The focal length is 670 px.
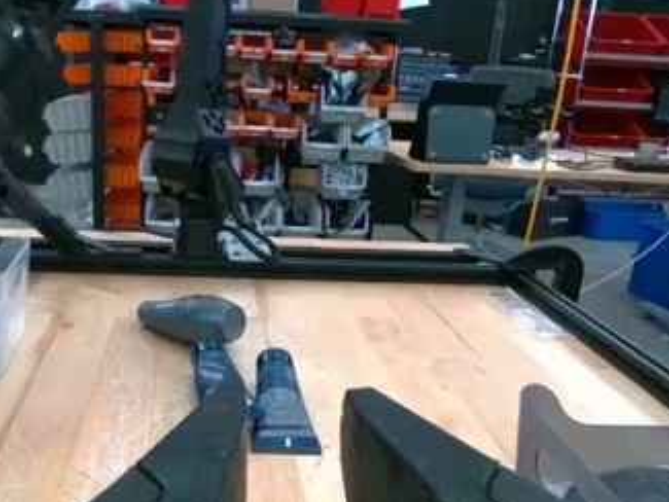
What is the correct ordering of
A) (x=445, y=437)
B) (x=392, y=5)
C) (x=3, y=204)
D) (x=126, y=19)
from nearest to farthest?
(x=445, y=437), (x=3, y=204), (x=392, y=5), (x=126, y=19)

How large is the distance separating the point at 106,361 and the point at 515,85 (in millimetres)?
2433

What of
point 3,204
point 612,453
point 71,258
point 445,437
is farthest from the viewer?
point 71,258

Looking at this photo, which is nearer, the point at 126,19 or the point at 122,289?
the point at 122,289

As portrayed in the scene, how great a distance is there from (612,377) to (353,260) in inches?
12.38

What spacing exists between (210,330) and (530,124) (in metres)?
2.400

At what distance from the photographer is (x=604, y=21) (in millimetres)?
3914

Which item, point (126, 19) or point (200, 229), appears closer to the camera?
point (200, 229)

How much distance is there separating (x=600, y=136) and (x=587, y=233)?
530 mm

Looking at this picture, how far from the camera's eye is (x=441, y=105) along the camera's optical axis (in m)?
2.246

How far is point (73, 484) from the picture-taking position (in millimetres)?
353

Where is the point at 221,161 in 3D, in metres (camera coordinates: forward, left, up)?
(0.715, 0.123, 0.095)

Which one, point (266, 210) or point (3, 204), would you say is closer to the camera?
point (3, 204)

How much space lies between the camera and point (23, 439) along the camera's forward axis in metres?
0.387

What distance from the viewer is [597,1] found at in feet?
14.520

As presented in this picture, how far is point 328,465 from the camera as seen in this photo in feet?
1.337

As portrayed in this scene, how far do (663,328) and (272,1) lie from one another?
220.7 centimetres

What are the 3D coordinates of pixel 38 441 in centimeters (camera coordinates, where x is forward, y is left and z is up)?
(38.7, 18.5, -11.9)

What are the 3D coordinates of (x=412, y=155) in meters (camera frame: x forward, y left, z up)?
(2.338, -0.249, 0.316)

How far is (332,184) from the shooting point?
7.604ft

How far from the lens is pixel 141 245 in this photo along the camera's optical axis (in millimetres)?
767

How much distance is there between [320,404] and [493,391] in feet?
0.464

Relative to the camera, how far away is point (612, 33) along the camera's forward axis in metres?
3.897
